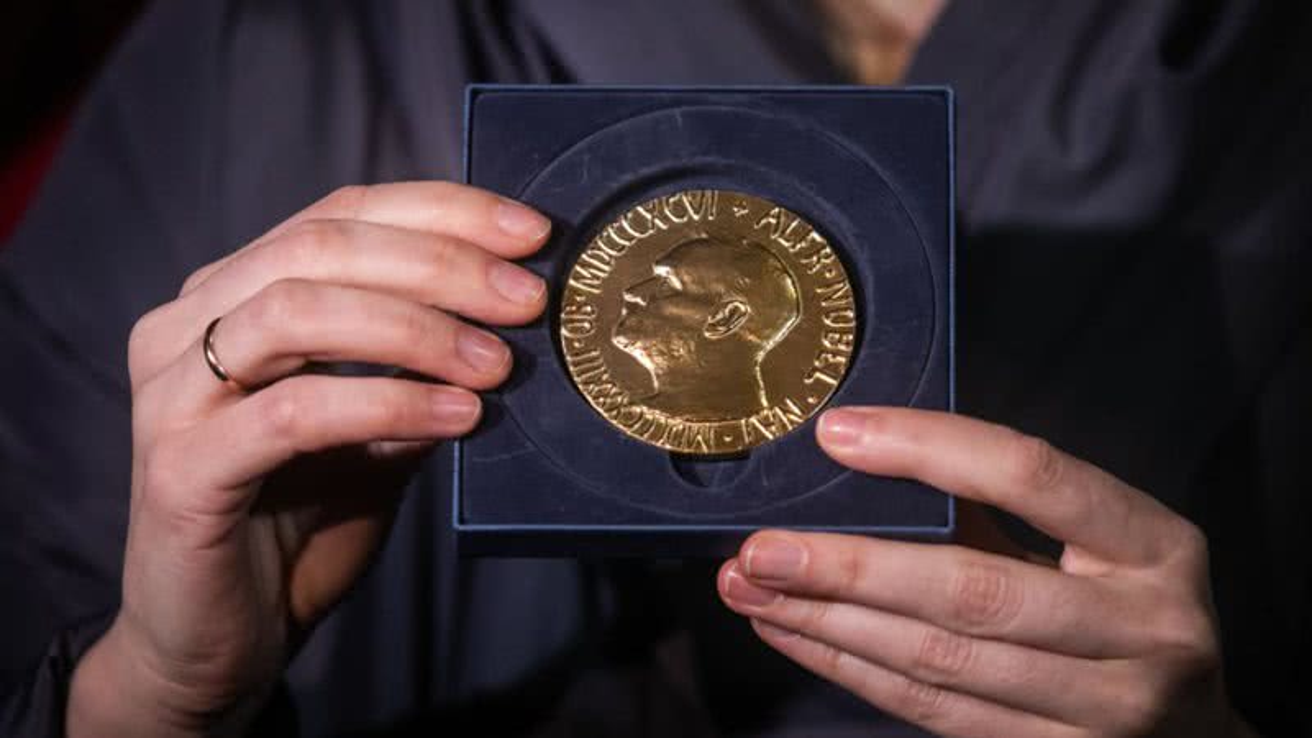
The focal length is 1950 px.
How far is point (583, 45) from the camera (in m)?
0.56
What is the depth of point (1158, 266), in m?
0.55
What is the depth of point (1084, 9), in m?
0.53
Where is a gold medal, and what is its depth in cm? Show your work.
Location: (707, 322)
Edge pixels: (560, 325), (855, 315)
Size in pixels = √((855 - 560)² + (325 - 315)²) = 295 px
Actual size ≈ 6.6 cm
Depth = focal length · actual size / size in pixels = 1950 · 6.6 / 295 = 43.6 cm
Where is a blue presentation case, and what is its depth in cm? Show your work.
Location: (783, 164)
Edge pixels: (527, 553), (876, 91)
Size in pixels = √((876 - 527)² + (553 - 91)²) = 579 px
Actual size ≈ 12.9 cm
Depth = focal length · actual size / size in pixels = 1950 · 12.9 / 579 = 43.4 cm
